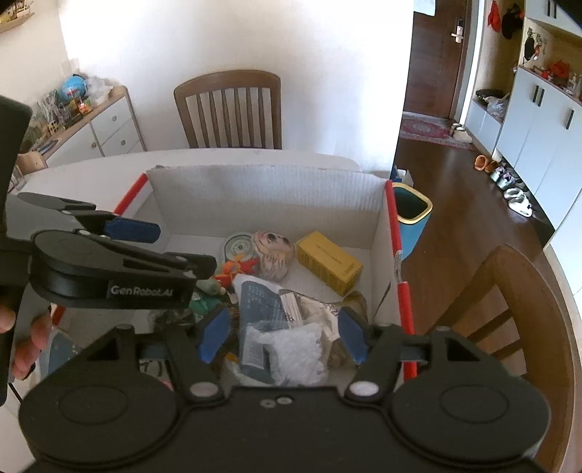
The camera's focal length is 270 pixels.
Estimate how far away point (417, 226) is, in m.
1.03
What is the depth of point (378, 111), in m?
1.02
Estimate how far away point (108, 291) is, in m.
0.10
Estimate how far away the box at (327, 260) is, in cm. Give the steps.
Physical size ≈ 3.8 cm
Edges: (316, 275), (339, 247)
Size in the image = √((339 - 316)² + (275 - 247)²) = 36 px
Depth = focal length · physical size / size in the image = 270 · 3.8 / 36 = 28.5 cm
